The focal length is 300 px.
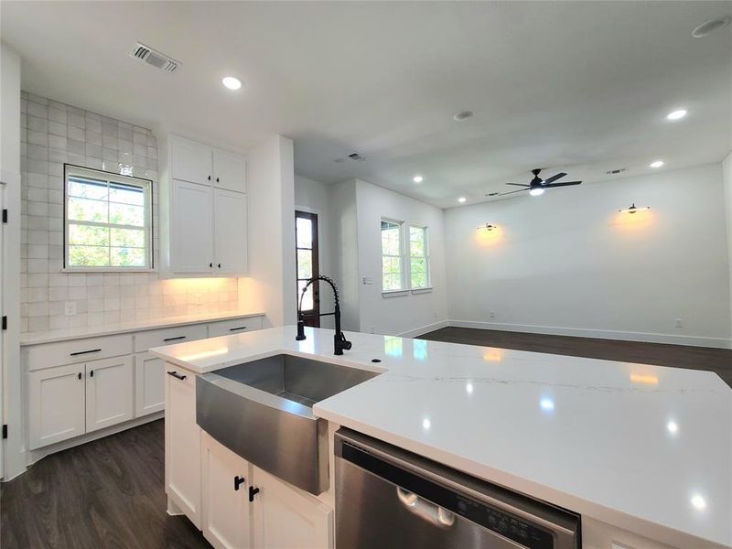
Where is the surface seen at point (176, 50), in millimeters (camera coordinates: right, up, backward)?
(-1346, 1586, -2162)

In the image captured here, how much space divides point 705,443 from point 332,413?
0.87 metres

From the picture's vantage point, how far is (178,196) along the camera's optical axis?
3.22m

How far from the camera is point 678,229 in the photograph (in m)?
5.04

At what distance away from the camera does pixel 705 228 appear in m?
4.85

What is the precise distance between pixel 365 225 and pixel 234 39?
3314 millimetres

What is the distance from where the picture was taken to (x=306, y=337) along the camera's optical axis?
1.98 meters

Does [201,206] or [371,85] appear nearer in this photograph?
[371,85]

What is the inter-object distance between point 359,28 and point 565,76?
185 centimetres

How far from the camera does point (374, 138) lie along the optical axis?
367cm

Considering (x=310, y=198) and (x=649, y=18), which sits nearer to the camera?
(x=649, y=18)

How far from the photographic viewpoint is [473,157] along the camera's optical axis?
434cm

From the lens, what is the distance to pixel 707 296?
484 cm

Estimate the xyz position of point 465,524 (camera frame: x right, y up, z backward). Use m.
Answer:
(0.21, -0.53, -0.64)

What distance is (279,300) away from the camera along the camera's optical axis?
3.46m

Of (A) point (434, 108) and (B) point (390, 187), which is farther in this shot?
(B) point (390, 187)

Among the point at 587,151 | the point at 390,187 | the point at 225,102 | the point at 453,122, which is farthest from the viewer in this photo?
the point at 390,187

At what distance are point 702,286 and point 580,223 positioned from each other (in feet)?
6.50

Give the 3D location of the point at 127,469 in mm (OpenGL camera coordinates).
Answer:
(-1678, -1375, -2146)

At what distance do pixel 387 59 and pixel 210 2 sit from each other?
1.20 metres

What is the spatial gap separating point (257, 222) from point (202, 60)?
1746 millimetres

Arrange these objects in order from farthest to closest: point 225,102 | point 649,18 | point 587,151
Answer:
1. point 587,151
2. point 225,102
3. point 649,18

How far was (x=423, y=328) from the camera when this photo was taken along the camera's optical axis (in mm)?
6605
